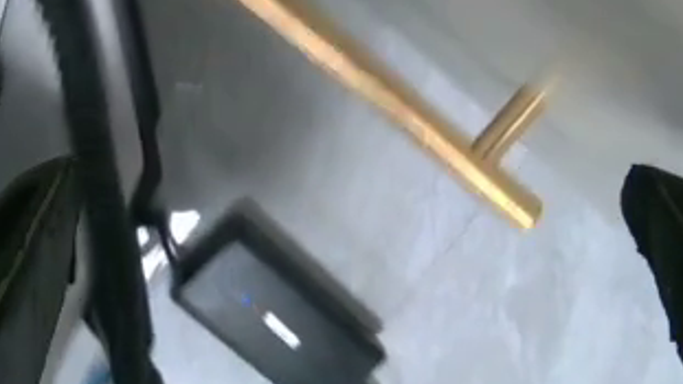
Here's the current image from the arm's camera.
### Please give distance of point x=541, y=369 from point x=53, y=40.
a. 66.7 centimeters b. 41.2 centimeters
a

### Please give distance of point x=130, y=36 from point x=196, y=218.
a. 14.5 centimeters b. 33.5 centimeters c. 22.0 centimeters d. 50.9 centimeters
b

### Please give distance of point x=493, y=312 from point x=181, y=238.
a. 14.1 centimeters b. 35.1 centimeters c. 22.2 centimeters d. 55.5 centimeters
b

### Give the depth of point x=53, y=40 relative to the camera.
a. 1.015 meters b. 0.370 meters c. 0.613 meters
b

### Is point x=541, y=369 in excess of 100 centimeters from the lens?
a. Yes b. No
b

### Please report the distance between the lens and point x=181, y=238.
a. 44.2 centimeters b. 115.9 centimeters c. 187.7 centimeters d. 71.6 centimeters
d

